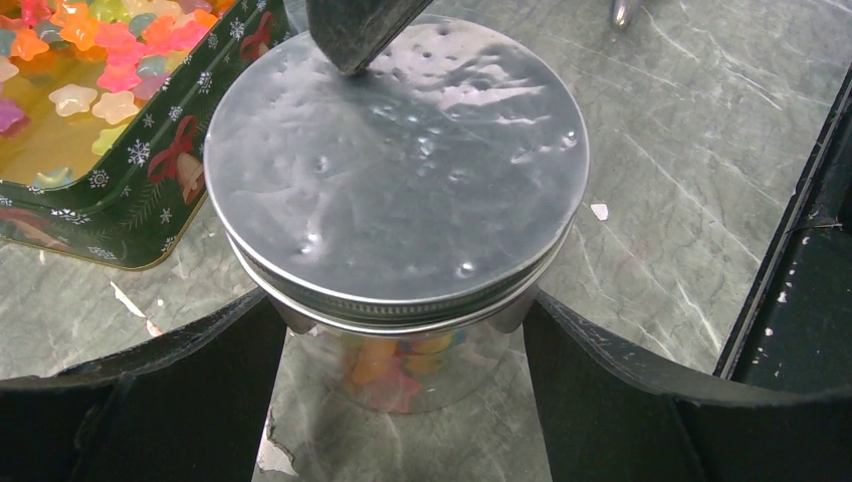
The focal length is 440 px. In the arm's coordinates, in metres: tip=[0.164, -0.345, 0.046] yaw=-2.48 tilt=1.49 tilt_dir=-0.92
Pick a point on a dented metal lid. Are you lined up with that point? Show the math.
Dented metal lid: pixel (402, 171)
Where the gripper would land if it went straight down: (407, 294)
Error right in the picture ~ -0.001 m
Error up in the picture ~ -0.008 m (measured in the arm's xy plane; from this camera angle, the point appears above the landing spot)
Picture right, in the arm's axes = (cos(yaw), sin(yaw)) = (cos(-2.48), sin(-2.48)) = (-0.789, -0.614)
Picture up, in the arm's axes = (-sin(yaw), cos(yaw)) = (0.614, -0.789)
Move = error right * picture right + error up * picture up = -0.001 * (-0.789, -0.614) + (-0.008) * (0.614, -0.789) = (-0.004, 0.007) m
New position = tip + move = (0.164, -0.345) + (-0.004, 0.007) = (0.160, -0.338) m
Distance to move = sqrt((-0.004)**2 + 0.007**2) = 0.008 m
Lined up (within 0.02 m)? 0.008 < 0.02, so yes
